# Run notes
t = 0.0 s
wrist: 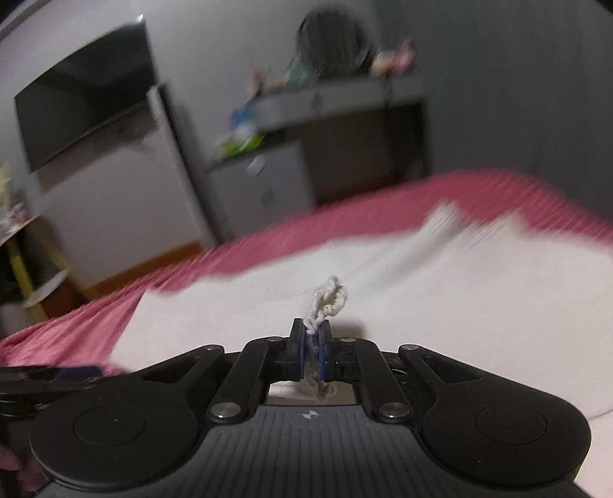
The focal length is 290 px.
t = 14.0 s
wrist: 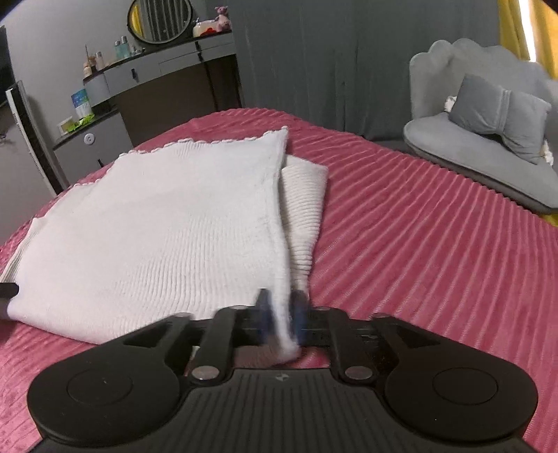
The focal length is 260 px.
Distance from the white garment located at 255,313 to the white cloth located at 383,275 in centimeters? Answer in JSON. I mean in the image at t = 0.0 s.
{"estimate_cm": 12.6}
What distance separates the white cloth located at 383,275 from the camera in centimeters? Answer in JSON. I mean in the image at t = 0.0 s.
{"estimate_cm": 26.1}
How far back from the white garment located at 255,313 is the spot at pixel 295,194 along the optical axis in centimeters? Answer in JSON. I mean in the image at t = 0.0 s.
{"estimate_cm": 97.7}
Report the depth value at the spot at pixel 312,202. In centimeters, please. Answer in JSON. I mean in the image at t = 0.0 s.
{"estimate_cm": 128.2}
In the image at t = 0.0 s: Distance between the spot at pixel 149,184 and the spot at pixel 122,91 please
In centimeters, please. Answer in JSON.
{"estimate_cm": 57.1}
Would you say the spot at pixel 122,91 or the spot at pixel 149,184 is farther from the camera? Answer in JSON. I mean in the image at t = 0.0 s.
{"estimate": "spot at pixel 149,184"}
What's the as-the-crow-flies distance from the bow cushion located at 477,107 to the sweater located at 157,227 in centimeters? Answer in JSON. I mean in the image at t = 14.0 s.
{"estimate_cm": 71.9}
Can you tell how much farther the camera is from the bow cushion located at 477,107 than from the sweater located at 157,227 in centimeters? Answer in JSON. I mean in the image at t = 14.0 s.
{"estimate_cm": 26.9}
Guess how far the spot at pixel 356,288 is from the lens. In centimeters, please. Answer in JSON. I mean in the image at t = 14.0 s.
{"estimate_cm": 16.5}
